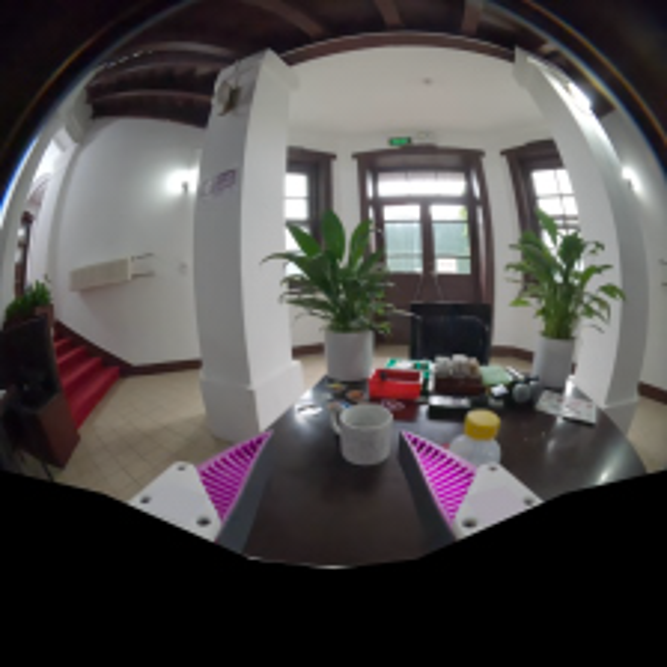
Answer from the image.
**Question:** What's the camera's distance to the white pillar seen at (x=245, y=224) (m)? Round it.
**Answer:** about 1.3 m

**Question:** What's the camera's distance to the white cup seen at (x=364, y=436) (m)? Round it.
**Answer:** about 0.4 m

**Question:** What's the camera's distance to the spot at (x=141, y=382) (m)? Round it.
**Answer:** about 2.4 m

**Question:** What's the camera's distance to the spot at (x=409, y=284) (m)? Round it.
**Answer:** about 3.7 m

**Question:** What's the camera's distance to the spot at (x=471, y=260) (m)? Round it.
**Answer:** about 3.2 m

